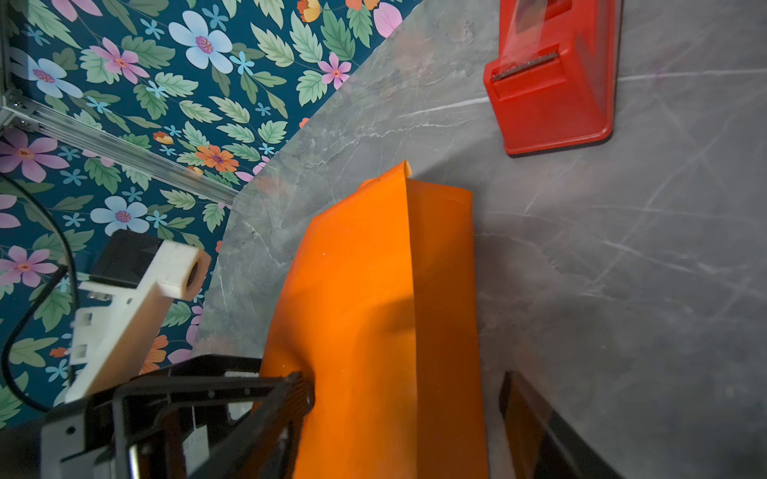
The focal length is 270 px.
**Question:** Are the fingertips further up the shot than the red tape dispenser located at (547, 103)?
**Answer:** No.

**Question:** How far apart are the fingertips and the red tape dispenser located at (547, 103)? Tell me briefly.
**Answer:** Estimated at 5.8 inches.

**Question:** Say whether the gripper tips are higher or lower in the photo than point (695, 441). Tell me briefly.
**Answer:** In the photo, the gripper tips appear higher than point (695, 441).

